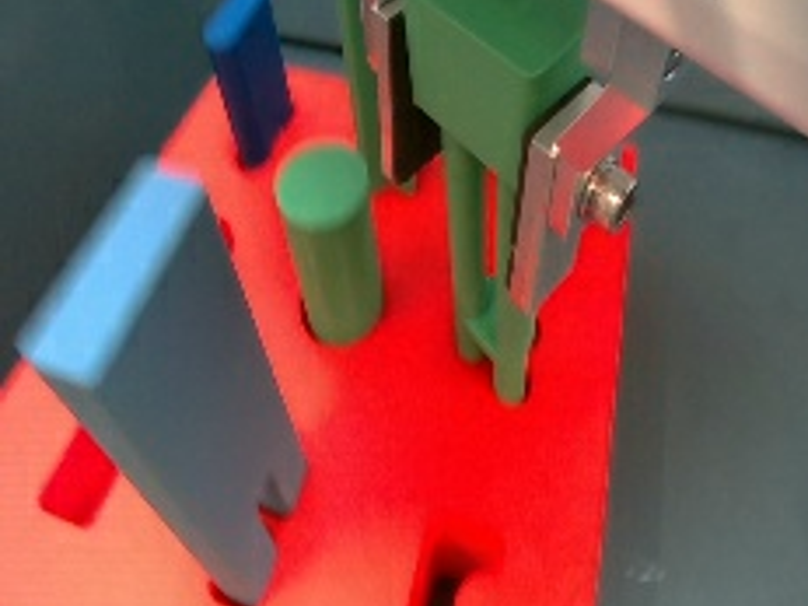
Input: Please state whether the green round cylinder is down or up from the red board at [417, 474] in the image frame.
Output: up
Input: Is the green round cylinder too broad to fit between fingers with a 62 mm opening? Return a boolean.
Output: false
